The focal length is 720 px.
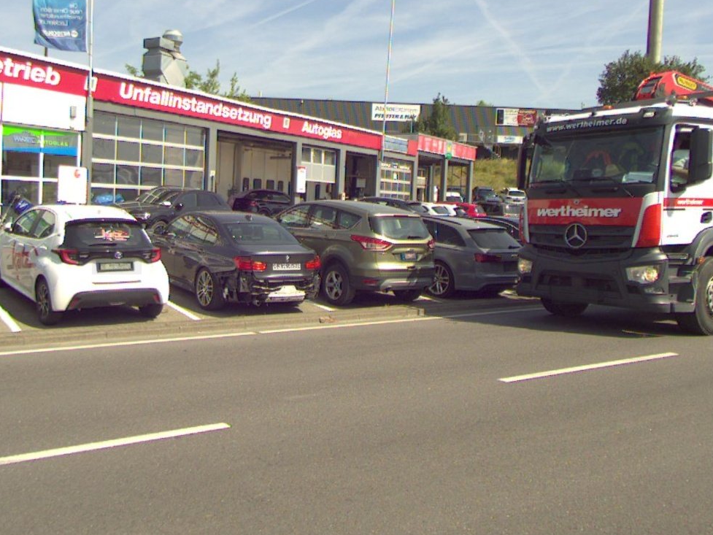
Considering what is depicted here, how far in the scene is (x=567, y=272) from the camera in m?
12.0

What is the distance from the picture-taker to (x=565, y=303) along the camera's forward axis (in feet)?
43.5

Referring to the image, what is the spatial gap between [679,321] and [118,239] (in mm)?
8267

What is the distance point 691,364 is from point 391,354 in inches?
121

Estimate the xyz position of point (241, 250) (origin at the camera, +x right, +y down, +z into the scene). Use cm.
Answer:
(-172, -24, 1051)

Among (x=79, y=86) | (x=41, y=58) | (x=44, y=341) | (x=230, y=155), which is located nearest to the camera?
(x=44, y=341)

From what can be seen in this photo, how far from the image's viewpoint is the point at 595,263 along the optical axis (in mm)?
11478

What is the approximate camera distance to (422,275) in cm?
1261

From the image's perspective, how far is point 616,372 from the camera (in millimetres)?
7616

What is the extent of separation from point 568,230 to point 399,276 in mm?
2706

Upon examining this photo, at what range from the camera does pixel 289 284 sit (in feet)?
35.8

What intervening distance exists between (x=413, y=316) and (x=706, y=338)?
3.79 metres

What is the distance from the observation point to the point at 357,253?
39.3 ft

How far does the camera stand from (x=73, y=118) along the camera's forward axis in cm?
1869

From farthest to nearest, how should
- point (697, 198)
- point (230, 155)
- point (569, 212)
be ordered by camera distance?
1. point (230, 155)
2. point (569, 212)
3. point (697, 198)

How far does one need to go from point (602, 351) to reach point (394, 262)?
407 centimetres

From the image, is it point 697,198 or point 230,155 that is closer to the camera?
point 697,198

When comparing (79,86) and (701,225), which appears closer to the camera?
(701,225)

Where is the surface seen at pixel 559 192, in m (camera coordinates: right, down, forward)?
(3.13, -1.16, 11.91)

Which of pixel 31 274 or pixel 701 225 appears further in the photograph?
pixel 701 225

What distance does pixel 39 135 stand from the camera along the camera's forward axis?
1786 cm

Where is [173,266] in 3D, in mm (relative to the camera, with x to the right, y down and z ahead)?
(-2607, -7, 9948)

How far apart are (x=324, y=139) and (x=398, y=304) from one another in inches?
806
